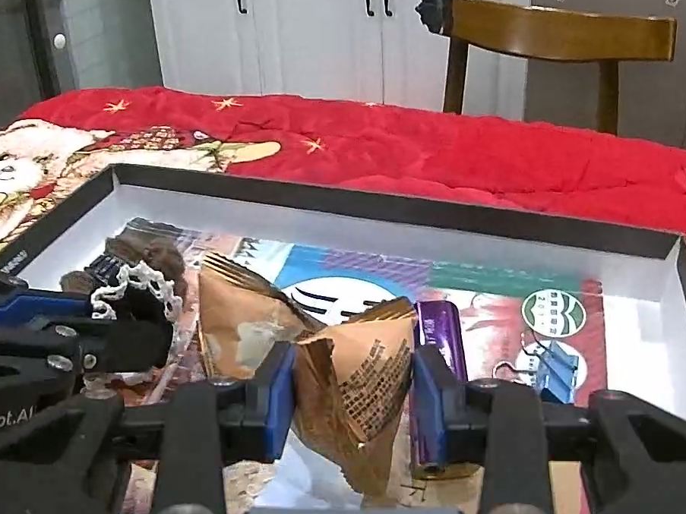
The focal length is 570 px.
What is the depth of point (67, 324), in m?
0.162
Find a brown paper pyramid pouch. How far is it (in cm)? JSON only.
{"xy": [248, 314], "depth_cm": 20.7}
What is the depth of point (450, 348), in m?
0.216
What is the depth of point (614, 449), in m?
0.069
